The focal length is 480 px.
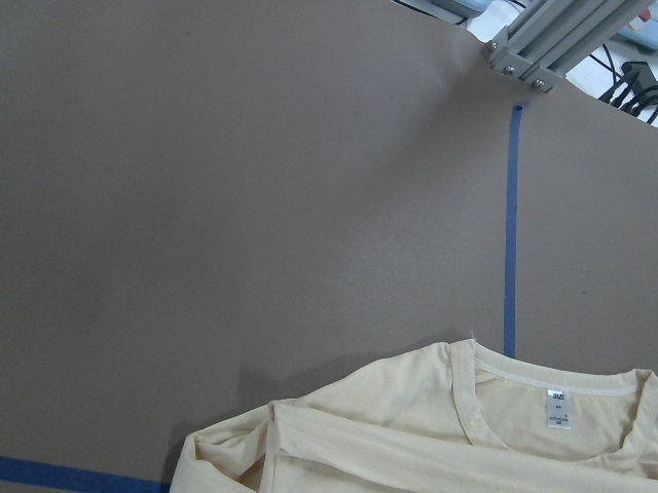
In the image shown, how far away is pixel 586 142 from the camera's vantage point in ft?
1.483

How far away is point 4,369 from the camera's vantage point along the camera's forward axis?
0.777 ft

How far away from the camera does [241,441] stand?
0.261m

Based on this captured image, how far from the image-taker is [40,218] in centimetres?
26.5

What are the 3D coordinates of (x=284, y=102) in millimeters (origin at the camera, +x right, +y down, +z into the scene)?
(-33, -107, 346)

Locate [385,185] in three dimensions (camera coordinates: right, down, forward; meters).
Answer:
(0.041, -0.047, 0.354)

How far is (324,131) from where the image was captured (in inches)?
13.78

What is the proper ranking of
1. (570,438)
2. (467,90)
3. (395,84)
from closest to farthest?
(570,438)
(395,84)
(467,90)

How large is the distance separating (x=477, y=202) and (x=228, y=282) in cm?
20.8

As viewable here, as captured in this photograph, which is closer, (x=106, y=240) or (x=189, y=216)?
(x=106, y=240)

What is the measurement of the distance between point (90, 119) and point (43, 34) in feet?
0.215

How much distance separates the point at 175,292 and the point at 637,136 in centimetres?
47.4

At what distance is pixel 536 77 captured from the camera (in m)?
0.432

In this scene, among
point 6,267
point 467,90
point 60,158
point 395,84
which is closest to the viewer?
point 6,267

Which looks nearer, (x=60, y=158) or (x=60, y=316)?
(x=60, y=316)

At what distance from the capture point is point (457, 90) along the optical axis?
41.2cm

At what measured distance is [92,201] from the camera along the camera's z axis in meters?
0.277

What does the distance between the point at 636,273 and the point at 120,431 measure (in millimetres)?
421

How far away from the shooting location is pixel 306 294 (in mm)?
305

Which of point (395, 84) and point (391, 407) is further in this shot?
point (395, 84)

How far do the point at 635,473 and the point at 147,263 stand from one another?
370mm

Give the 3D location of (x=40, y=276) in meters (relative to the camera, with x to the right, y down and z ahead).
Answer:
(-0.155, 0.015, 0.256)

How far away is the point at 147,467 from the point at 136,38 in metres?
0.268
